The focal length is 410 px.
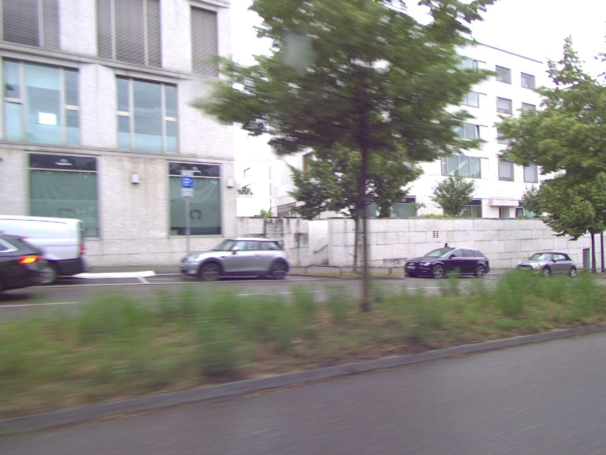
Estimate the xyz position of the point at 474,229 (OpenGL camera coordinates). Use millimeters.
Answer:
(12898, -177, -30373)

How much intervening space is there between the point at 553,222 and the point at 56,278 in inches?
1086

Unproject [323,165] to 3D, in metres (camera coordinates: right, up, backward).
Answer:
(0.79, 2.29, -15.89)

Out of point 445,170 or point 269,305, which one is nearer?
point 269,305

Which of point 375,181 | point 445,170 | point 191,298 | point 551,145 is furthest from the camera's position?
point 445,170

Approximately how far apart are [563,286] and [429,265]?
9.00 meters

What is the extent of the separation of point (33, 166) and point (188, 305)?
1594cm

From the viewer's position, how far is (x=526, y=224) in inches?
1310

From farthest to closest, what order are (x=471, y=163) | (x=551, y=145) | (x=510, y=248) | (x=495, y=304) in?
1. (x=471, y=163)
2. (x=510, y=248)
3. (x=551, y=145)
4. (x=495, y=304)

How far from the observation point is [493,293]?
7620 mm

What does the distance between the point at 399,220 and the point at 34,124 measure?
66.4 feet

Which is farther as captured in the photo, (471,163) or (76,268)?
(471,163)

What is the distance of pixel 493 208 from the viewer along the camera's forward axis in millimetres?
38688

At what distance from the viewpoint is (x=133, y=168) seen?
1976 centimetres

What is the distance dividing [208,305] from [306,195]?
39.4 ft

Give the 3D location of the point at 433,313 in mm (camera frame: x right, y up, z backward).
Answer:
(2040, -1286, -6322)

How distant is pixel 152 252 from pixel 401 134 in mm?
16337

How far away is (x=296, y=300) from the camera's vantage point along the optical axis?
6365mm

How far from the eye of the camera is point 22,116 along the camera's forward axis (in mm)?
18307

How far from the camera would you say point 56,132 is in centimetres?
1876

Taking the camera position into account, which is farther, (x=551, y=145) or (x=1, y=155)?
(x=1, y=155)

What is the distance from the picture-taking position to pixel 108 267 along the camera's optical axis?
15.9 metres

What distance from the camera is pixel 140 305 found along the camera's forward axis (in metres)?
5.67
